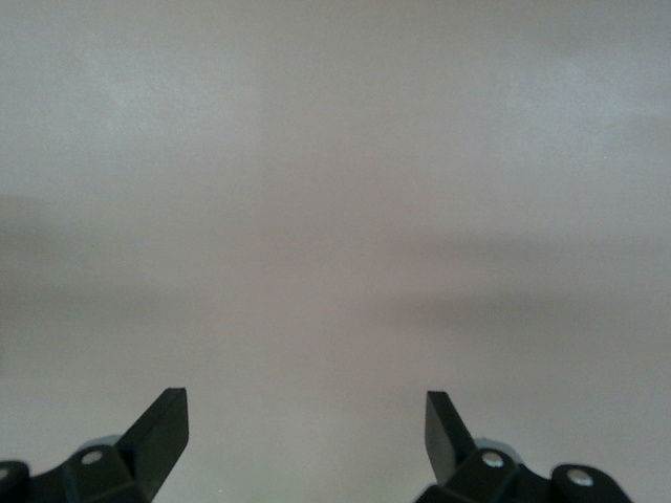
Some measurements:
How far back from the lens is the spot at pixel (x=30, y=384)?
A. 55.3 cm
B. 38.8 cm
A
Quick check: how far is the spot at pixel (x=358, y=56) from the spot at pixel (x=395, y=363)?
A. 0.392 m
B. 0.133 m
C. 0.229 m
A
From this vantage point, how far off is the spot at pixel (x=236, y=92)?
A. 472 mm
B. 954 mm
A
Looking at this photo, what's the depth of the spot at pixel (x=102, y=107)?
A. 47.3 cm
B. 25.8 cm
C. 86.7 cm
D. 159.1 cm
A
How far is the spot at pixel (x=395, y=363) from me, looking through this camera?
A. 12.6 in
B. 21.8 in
B
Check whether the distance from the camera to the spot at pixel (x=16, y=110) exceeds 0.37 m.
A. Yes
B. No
A
